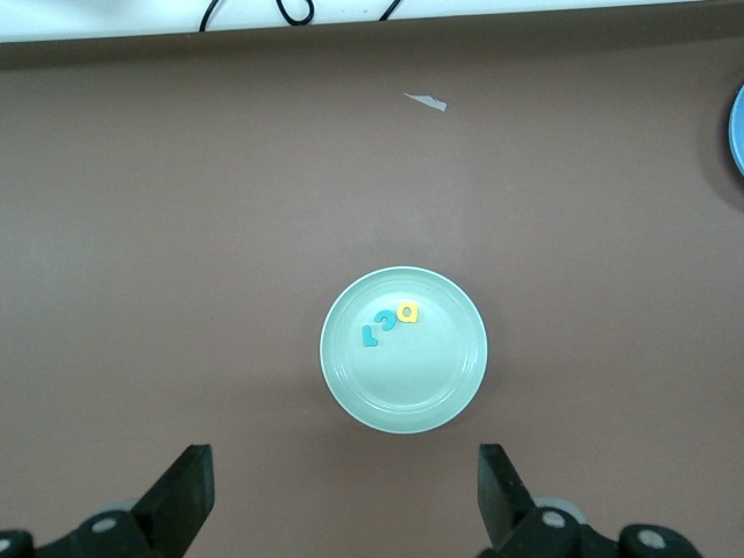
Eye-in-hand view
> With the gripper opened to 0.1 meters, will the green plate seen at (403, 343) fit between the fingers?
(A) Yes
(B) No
(B) No
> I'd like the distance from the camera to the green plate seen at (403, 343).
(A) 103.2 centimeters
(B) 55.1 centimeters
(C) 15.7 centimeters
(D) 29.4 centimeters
(B) 55.1 centimeters
